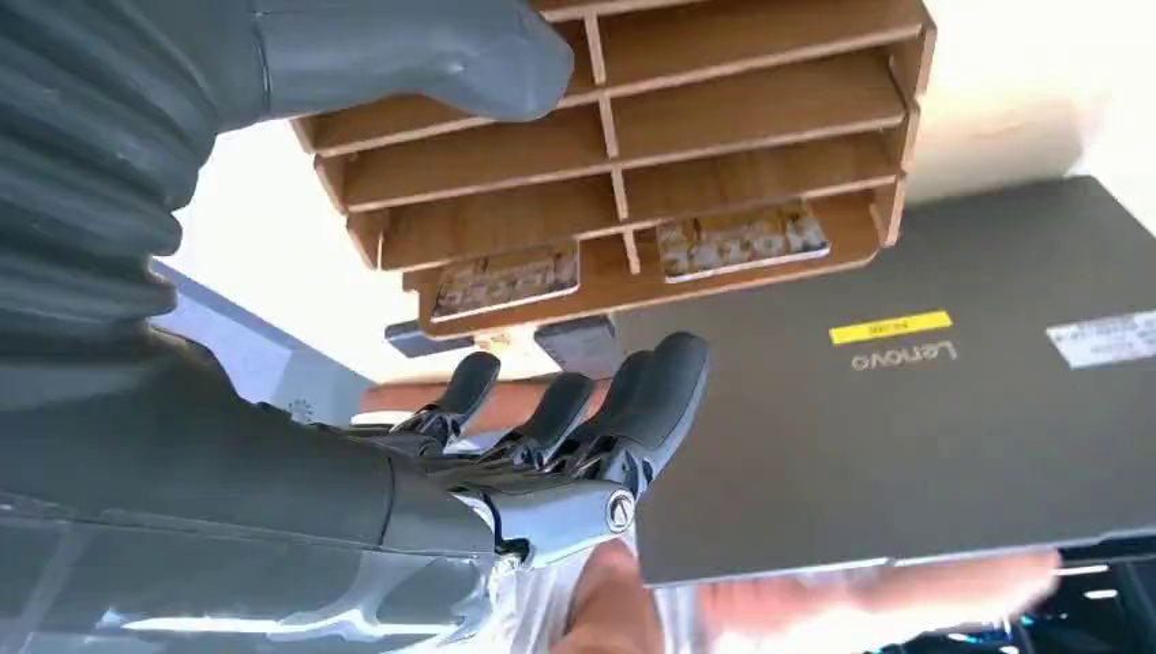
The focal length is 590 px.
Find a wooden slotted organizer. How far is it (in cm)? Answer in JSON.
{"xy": [740, 102], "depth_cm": 20.6}
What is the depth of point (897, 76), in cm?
20.0
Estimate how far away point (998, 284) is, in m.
0.375
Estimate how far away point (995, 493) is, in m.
0.299
